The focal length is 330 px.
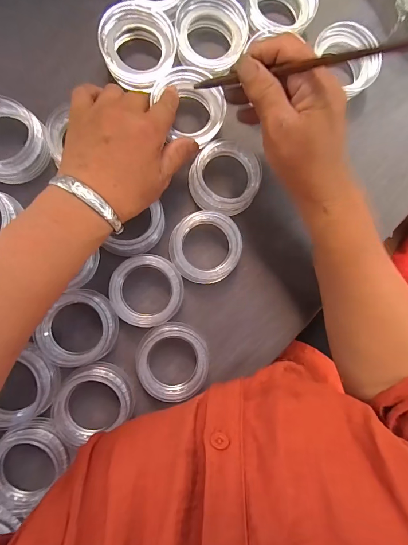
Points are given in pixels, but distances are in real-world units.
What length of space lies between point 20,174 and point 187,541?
302 millimetres

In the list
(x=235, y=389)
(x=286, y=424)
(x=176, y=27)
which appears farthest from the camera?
(x=176, y=27)

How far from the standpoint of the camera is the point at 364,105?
36.0 centimetres

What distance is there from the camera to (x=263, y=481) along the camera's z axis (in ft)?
0.647

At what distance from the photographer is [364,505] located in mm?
174

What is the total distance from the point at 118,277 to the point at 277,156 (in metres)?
0.163

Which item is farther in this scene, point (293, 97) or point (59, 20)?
point (59, 20)

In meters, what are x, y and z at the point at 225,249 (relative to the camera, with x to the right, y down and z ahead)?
(0.021, -0.023, 0.324)

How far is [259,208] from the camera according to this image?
0.331 metres

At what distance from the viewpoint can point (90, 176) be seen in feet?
0.764

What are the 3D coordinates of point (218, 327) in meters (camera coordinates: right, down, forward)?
(0.014, 0.054, 0.328)

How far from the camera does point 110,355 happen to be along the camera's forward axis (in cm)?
30.9

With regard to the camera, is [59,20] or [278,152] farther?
[59,20]

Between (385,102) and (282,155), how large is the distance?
215 mm

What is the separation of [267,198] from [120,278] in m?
0.162

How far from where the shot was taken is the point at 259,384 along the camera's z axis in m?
0.257

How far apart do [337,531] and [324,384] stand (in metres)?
0.113

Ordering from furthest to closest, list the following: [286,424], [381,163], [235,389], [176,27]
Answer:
1. [381,163]
2. [176,27]
3. [235,389]
4. [286,424]

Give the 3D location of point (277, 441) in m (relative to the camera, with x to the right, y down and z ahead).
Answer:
(0.046, 0.107, 0.209)

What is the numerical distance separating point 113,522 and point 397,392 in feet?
0.694

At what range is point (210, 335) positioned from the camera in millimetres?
327

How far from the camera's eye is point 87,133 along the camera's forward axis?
244 mm

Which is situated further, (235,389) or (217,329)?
(217,329)
